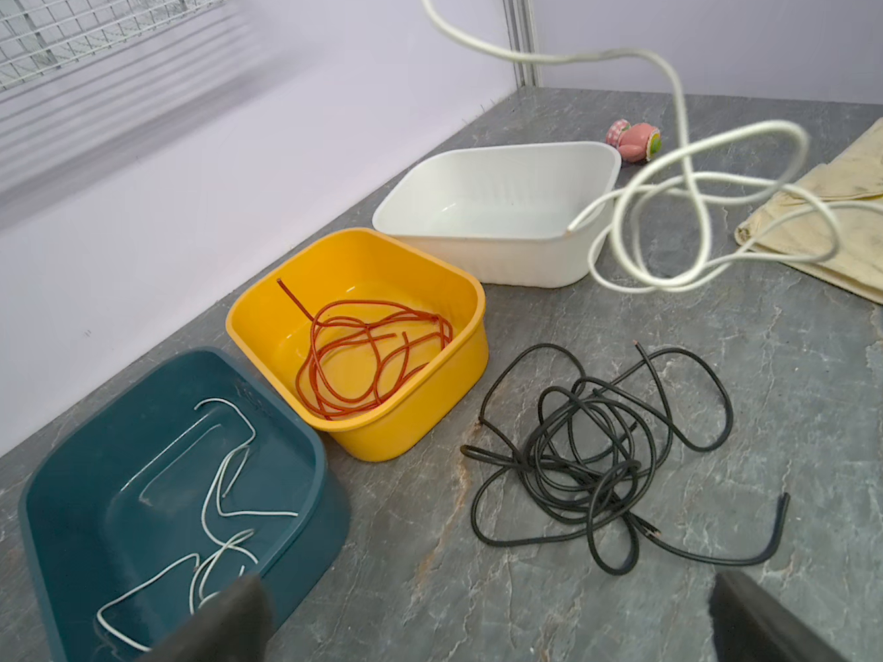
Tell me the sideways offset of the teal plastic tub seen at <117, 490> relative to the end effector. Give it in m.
left 0.305 m
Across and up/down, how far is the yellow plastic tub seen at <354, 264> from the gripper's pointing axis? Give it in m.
left 0.131 m, down 0.055 m
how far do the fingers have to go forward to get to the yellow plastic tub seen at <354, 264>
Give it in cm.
41.6 cm
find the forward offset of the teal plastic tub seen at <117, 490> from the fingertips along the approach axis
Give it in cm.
23.0 cm
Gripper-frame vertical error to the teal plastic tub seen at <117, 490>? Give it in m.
down 0.184 m
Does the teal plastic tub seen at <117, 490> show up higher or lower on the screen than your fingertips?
higher
